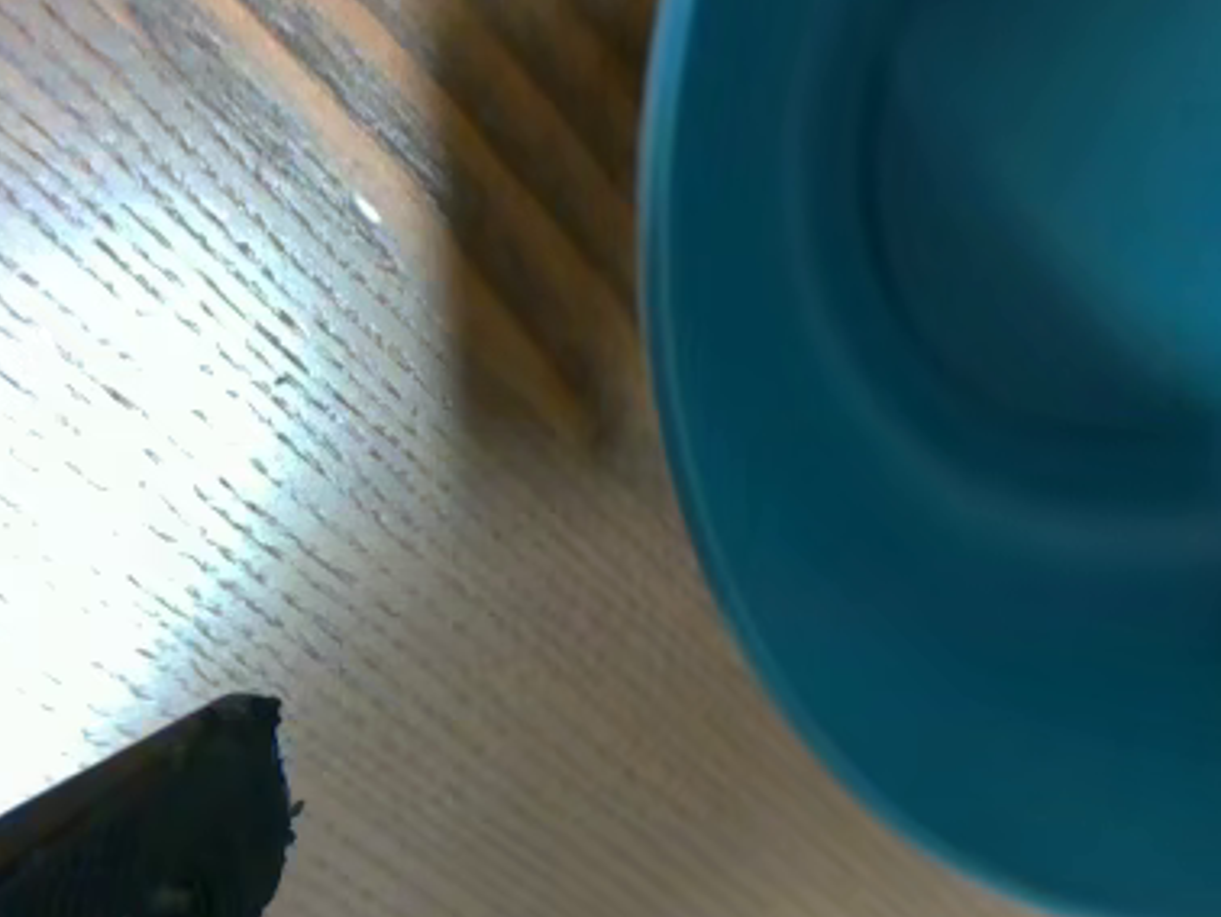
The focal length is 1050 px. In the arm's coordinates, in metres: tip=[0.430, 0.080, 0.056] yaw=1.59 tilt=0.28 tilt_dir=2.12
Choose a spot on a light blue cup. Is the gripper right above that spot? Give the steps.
Light blue cup: pixel (1219, 195)
Going straight down, the gripper lands at: (655, 463)
Offset right in the image ≈ 0.089 m
Offset up in the image ≈ 0.038 m
Image right, in the arm's axes = (cos(yaw), sin(yaw)) = (cos(1.59), sin(1.59)) = (-0.019, 1.000)
Image up, in the arm's axes = (-sin(yaw), cos(yaw)) = (-1.000, -0.019)
Move = offset right · image right + offset up · image up = 0.089 · (-0.019, 1.000) + 0.038 · (-1.000, -0.019) = (-0.040, 0.088) m
New position = tip + move = (0.430, 0.080) + (-0.040, 0.088) = (0.390, 0.168) m
Distance to move = √((-0.040)² + 0.088²) = 0.097 m
Lined up (within 0.02 m)? 0.097 ≥ 0.02, so no
